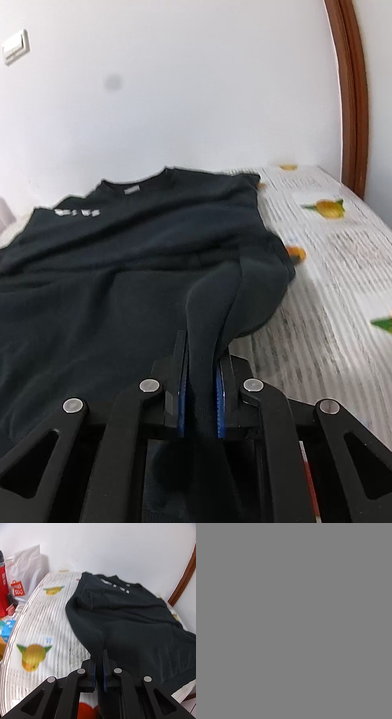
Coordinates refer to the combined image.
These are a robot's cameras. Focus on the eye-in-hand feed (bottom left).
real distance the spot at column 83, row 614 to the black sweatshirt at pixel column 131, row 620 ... 10.8 centimetres.
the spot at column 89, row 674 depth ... 7.3 centimetres.
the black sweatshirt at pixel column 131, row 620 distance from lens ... 21.2 centimetres.
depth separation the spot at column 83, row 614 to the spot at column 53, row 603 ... 7.6 centimetres.
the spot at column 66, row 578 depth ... 40.1 centimetres.
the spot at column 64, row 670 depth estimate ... 15.4 centimetres.
